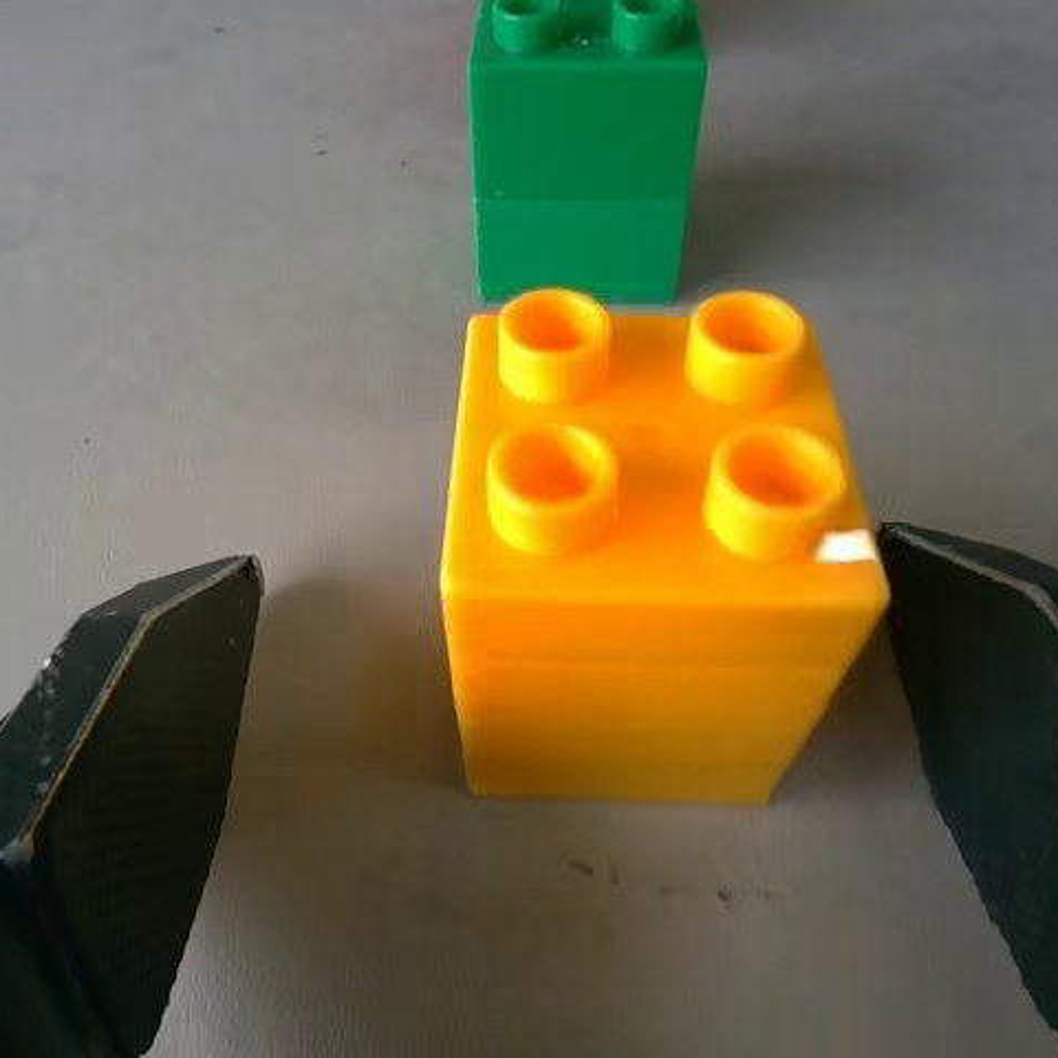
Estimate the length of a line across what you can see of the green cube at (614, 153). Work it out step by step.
Physical span ≈ 3.1 cm
Endpoints: (472, 153), (697, 153)
Span in pixels = 697 - 472 = 225 px
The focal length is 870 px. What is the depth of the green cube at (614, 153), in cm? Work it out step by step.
Distance from the camera = focal length × physical span / span in pixels = 870 × 3.1 / 225 = 12.0 cm
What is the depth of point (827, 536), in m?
0.069
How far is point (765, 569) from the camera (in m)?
0.067
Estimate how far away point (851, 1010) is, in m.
0.080
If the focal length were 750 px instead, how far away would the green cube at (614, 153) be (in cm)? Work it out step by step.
Distance from the camera = focal length × physical span / span in pixels = 750 × 3.1 / 225 = 10.3 cm
